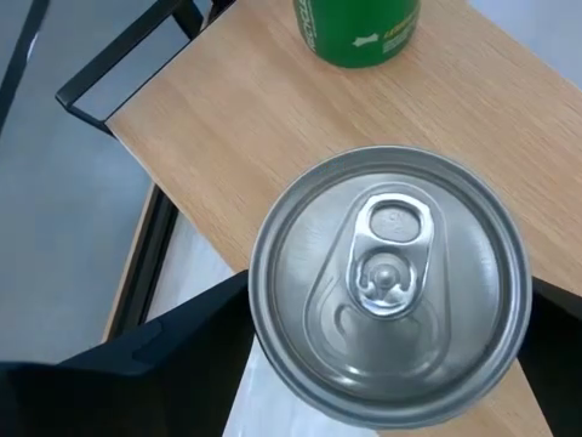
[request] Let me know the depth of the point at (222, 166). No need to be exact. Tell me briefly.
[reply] Estimated at 0.2 m.
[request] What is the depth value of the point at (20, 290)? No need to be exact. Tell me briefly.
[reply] Looks like 1.3 m.
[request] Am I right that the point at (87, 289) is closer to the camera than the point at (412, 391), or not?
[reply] no
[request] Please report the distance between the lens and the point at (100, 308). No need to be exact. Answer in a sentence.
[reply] That's 1.3 m.
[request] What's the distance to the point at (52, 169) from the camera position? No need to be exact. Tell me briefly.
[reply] Roughly 1.4 m from the viewpoint.
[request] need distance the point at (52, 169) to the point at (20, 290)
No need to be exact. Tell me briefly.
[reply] Straight line: 0.4 m.
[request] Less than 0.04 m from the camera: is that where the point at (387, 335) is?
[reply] no
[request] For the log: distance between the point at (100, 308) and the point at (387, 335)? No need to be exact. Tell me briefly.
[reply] About 1.3 m.
